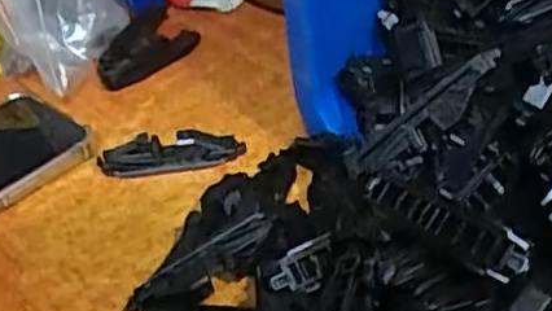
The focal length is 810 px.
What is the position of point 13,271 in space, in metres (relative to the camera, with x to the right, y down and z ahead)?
(-0.131, 0.058, 0.411)

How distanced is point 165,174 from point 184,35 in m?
0.14

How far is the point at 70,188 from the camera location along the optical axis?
0.46 m

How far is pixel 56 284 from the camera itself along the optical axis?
402 millimetres

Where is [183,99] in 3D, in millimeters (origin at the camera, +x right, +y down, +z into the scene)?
(-59, -36, 519)

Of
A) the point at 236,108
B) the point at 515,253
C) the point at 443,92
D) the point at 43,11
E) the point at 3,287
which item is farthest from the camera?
the point at 43,11

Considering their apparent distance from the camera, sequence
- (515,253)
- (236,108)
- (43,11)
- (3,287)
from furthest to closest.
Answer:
(43,11)
(236,108)
(3,287)
(515,253)

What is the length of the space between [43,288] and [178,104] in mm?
158

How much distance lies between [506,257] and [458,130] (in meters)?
0.08

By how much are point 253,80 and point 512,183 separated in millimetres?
223

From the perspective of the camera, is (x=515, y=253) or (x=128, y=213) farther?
(x=128, y=213)

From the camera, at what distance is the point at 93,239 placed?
0.43 m

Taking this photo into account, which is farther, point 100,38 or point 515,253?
point 100,38

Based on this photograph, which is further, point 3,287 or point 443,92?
point 3,287

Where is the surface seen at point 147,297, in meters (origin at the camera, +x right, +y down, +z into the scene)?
(-0.059, 0.065, 0.371)

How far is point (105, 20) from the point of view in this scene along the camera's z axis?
21.14 inches

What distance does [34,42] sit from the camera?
54.7 centimetres

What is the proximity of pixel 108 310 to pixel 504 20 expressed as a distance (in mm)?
232

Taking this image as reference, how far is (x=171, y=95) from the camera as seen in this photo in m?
0.52

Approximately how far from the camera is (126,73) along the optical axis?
1.817 ft

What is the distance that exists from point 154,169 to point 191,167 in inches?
0.81

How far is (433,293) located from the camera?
294mm

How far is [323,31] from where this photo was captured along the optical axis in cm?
41.6
